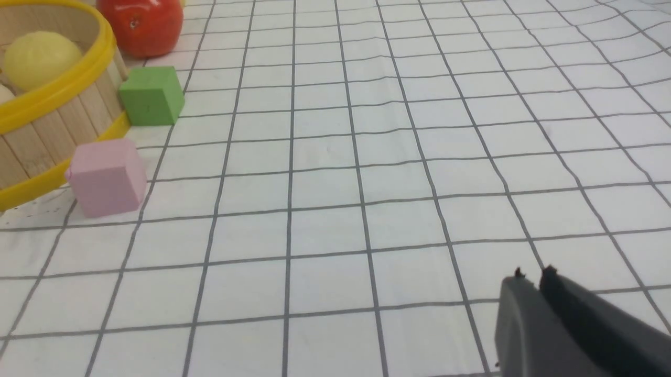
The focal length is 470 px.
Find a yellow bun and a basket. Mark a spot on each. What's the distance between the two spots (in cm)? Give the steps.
Yellow bun: at (39, 57), depth ≈ 36.2 cm
Basket: at (46, 126), depth ≈ 31.4 cm
Gap in the image plane ≈ 7.0 cm
Depth gap = 36.2 - 31.4 = 4.8 cm
Distance = √(gap in the image plane² + depth gap²) = √(7.0² + 4.8²) = 8.5 cm
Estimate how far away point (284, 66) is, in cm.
45.5
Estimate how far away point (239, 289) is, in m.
0.266
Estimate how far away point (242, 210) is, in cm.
31.2
